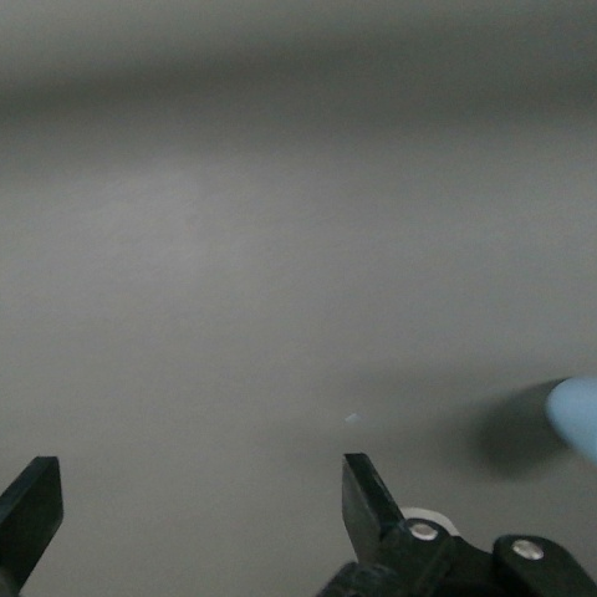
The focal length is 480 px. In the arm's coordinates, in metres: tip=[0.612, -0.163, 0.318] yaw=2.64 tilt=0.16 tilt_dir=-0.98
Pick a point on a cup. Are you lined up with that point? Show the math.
Cup: pixel (593, 423)
Where the gripper would land: (270, 359)
Gap right in the picture ≈ 0.250 m
Gap up in the picture ≈ -0.038 m
Picture right, in the arm's axes = (cos(yaw), sin(yaw)) = (cos(2.64), sin(2.64)) = (-0.877, 0.481)
Picture up, in the arm's axes = (-sin(yaw), cos(yaw)) = (-0.481, -0.877)
Move = gap right × picture right + gap up × picture up = 0.250 × (-0.877, 0.481) + (-0.038) × (-0.481, -0.877) = (-0.201, 0.154) m
Goal = tip + move = (0.612, -0.163) + (-0.201, 0.154) = (0.411, -0.009) m
Distance to move = √((-0.201)² + 0.154²) = 0.253 m
Lined up (within 0.02 m)? 0.253 ≥ 0.02, so no
